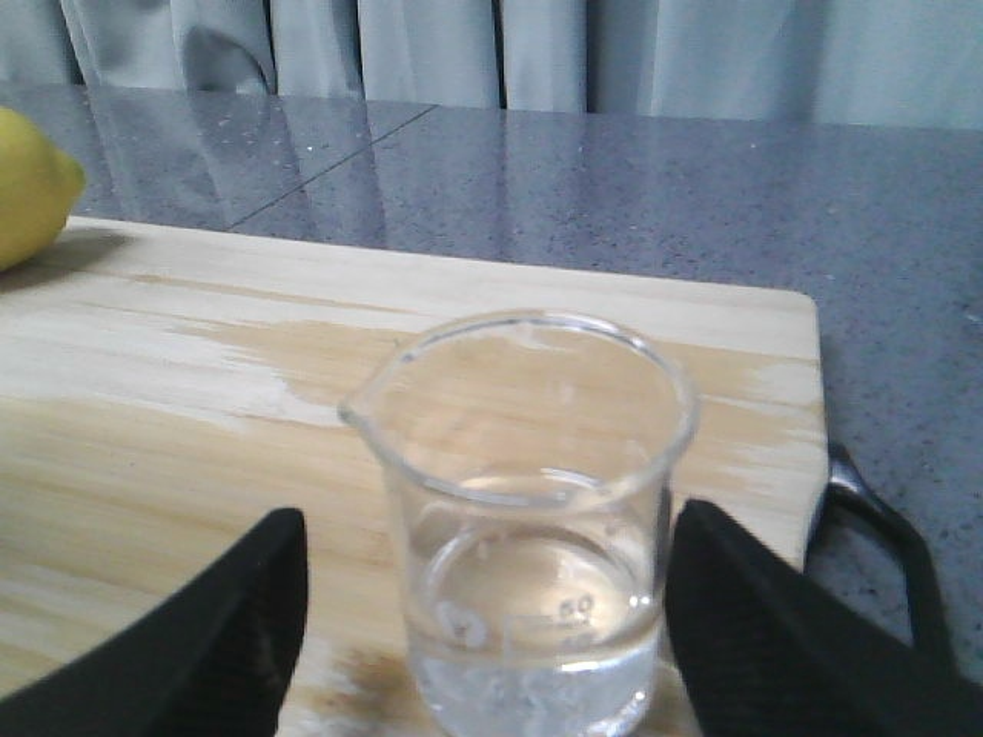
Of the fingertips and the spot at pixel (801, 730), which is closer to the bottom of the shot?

The spot at pixel (801, 730)

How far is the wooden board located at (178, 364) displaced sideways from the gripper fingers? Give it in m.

Left 0.098 meters

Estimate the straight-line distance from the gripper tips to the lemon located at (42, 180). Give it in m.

About 0.261 meters

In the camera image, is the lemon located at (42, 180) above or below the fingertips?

Above

